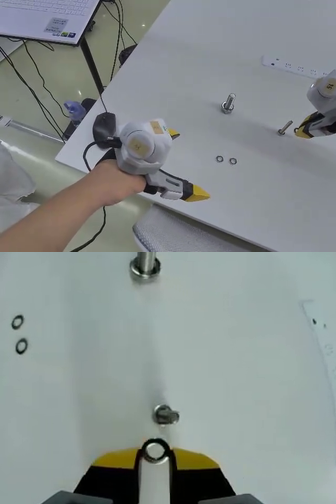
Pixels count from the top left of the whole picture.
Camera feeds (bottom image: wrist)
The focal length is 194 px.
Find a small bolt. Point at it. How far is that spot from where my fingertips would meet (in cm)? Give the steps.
Where the fingertips would meet: at (153, 454), depth ~ 12.5 cm
Small bolt: at (165, 414), depth ~ 18.1 cm
Forward = object depth - fingertip depth = 18.1 - 12.5 = 5.6 cm
Right of the fingertips ~ 1.3 cm
Down from the fingertips ~ -1.6 cm
Straight-line distance = sqrt(forward**2 + right**2 + down**2) = sqrt(5.6**2 + 1.3**2 + (-1.6)**2) = 6.0 cm
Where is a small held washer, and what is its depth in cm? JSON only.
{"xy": [155, 452], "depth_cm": 12.3}
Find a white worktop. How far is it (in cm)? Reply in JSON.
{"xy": [240, 307], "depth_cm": 21.8}
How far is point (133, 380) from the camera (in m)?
0.189
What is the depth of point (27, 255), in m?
0.223
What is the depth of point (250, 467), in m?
0.173
